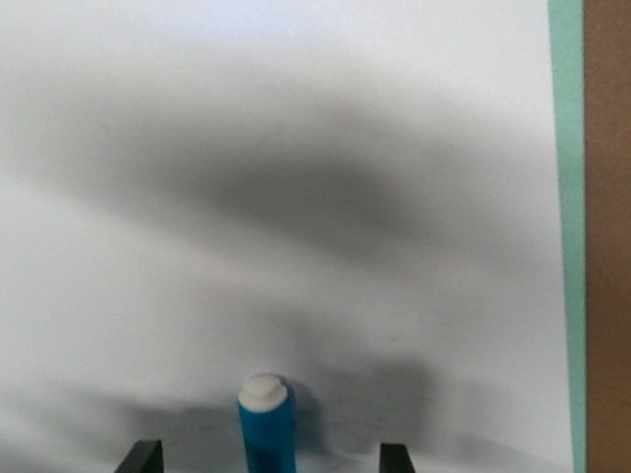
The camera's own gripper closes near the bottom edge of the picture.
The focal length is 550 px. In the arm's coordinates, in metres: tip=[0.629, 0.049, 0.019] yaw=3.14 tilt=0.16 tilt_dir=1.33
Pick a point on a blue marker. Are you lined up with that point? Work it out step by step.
Blue marker: at (265, 399)
Spot straight below the gripper: (276, 458)
Error right in the image ≈ -0.003 m
Error up in the image ≈ 0.019 m
Image right, in the arm's axes = (cos(yaw), sin(yaw)) = (cos(3.14), sin(3.14)) = (-1.000, 0.002)
Image up, in the arm's axes = (-sin(yaw), cos(yaw)) = (-0.002, -1.000)
Move = error right × image right + error up × image up = -0.003 × (-1.000, 0.002) + 0.019 × (-0.002, -1.000) = (0.003, -0.019) m
Target = tip + move = (0.629, 0.049) + (0.003, -0.019) = (0.632, 0.030) m
Distance to move = √(0.003² + (-0.019)²) = 0.019 m
Lined up (within 0.02 m)? 0.019 < 0.02, so yes
